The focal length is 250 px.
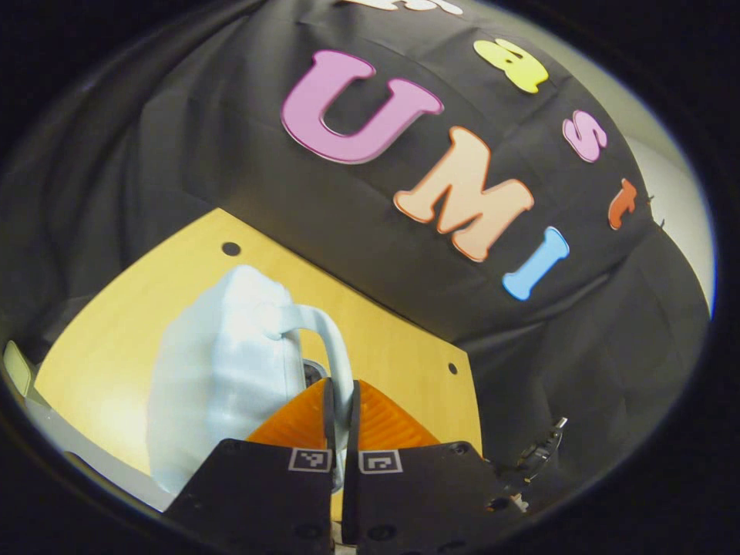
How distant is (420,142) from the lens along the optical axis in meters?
0.465

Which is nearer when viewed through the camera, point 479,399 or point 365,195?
point 365,195

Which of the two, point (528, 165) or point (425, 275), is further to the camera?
point (425, 275)

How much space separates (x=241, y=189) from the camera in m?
0.588

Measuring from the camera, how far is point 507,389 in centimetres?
77.6

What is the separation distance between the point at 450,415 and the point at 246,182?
0.974 metres

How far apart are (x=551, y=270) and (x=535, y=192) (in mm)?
305

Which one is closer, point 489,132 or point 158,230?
point 489,132

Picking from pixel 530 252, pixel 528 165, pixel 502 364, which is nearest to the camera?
pixel 528 165

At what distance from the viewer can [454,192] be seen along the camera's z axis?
535mm

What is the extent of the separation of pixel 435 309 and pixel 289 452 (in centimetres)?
77.5

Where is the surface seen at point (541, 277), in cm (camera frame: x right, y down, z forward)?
(55.9, -0.4, 66.2)

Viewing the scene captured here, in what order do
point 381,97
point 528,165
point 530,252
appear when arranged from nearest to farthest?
point 381,97
point 528,165
point 530,252

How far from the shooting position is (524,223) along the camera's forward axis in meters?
0.563

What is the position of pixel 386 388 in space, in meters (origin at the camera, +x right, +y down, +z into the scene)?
(0.047, 0.316, 0.566)

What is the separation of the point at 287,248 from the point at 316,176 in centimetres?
27.8

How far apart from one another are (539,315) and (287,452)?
0.954 m

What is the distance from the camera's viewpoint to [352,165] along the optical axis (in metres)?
0.517

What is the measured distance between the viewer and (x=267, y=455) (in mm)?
57

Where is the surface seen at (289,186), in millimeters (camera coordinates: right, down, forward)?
(-202, -267, 572)

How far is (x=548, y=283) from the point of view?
0.671m

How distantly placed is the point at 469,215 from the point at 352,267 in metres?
0.369

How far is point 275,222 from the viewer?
653 mm
